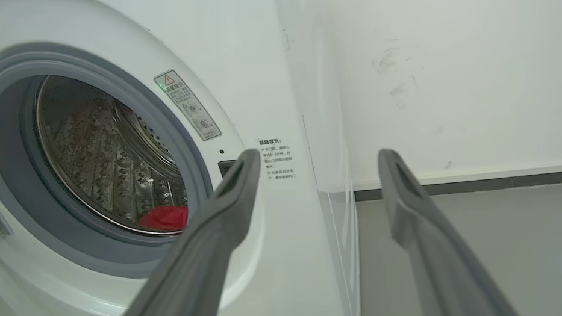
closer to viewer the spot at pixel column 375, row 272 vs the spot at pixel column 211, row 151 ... spot at pixel column 211, row 151
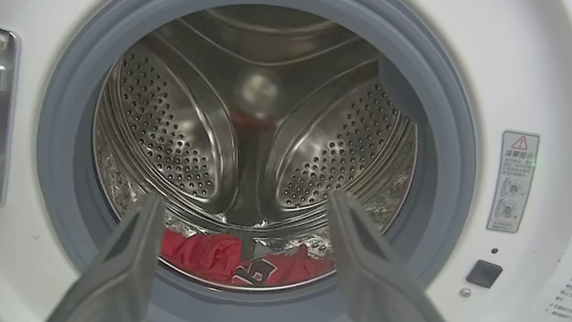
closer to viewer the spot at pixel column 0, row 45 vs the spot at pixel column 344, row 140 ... spot at pixel column 0, row 45
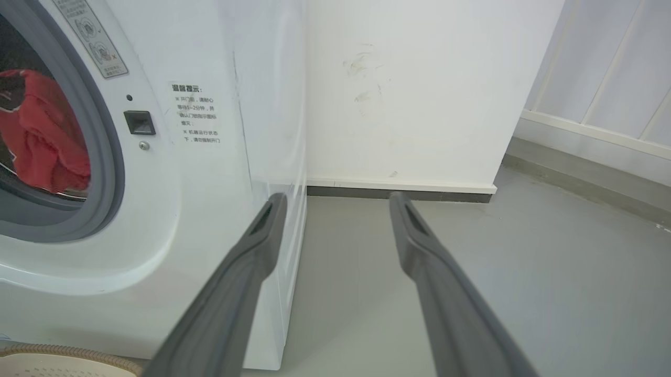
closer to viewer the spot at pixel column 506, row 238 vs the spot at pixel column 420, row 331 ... spot at pixel column 420, row 331
